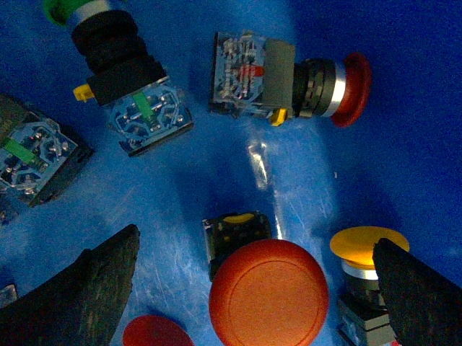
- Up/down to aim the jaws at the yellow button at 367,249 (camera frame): down
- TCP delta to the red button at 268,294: right by 0 cm, down by 0 cm, back by 2 cm
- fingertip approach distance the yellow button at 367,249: 3 cm
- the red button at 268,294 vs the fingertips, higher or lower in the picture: lower
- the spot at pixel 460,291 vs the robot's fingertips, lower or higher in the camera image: lower
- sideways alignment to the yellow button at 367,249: right by 6 cm
